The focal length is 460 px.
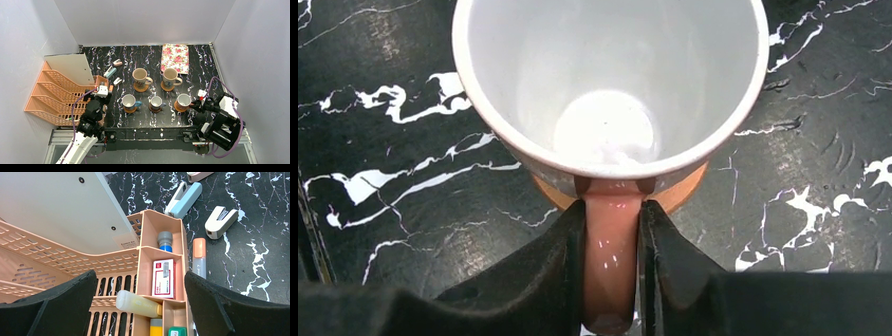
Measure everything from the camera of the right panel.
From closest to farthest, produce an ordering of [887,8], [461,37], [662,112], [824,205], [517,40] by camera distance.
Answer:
[461,37] → [517,40] → [662,112] → [824,205] → [887,8]

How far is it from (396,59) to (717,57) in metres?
0.169

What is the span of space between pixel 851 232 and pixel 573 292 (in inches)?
6.31

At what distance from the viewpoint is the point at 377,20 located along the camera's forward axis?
0.239 metres

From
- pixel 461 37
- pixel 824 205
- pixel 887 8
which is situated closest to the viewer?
pixel 461 37

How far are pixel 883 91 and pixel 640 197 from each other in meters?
0.181

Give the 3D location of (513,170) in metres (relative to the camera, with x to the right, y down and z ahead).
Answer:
(-0.038, 0.001, 0.222)

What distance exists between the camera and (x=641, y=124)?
170mm

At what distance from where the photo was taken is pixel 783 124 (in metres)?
0.226

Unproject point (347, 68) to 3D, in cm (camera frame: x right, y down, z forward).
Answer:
(-12.1, -4.9, 23.4)

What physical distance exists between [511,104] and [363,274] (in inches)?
4.96

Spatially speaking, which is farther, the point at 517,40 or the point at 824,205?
the point at 824,205

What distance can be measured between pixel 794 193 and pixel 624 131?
0.339 ft

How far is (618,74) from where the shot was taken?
168 mm

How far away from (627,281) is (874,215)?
0.522 ft

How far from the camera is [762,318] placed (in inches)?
1.27

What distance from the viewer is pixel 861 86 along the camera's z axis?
230 mm

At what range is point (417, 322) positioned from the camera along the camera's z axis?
1.69 inches

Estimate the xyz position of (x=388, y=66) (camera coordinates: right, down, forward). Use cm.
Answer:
(-10.2, -5.1, 23.4)

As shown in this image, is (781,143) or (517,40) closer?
(517,40)

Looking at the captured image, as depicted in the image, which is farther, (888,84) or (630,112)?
(888,84)

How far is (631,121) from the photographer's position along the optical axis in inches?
6.71

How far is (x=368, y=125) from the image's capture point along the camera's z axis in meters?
0.228
